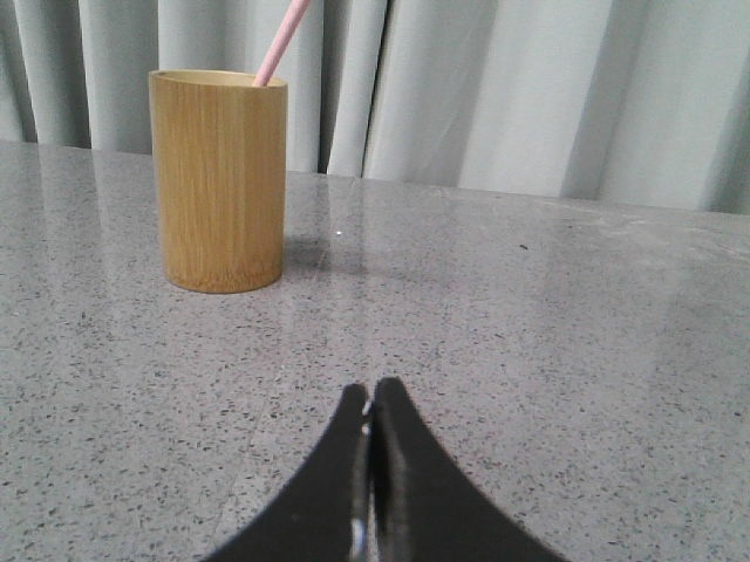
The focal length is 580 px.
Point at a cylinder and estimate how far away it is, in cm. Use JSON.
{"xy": [219, 182], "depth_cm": 33.4}
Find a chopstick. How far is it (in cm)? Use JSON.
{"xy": [283, 42], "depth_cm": 31.6}
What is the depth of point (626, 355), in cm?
34.0
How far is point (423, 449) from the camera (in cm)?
8.7
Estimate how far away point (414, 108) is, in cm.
66.0
